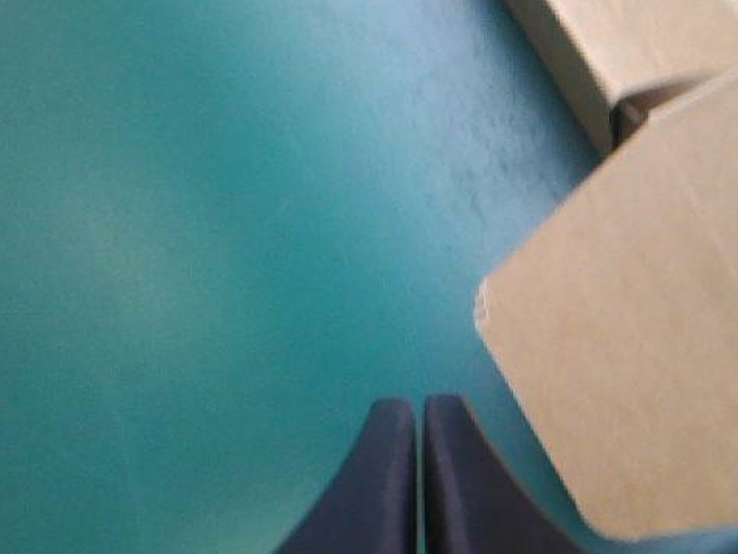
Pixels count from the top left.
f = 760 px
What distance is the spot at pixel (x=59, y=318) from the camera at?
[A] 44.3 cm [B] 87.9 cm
[A]

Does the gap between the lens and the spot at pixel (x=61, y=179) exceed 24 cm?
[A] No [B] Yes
[B]

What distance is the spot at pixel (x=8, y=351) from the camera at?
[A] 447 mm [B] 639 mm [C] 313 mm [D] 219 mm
[A]

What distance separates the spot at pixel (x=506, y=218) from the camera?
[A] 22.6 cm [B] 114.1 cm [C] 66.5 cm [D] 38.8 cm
[D]

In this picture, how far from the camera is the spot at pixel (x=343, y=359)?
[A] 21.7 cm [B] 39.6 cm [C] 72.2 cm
[B]

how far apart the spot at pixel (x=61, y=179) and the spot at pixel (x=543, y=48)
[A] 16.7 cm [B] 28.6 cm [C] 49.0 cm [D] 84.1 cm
[B]

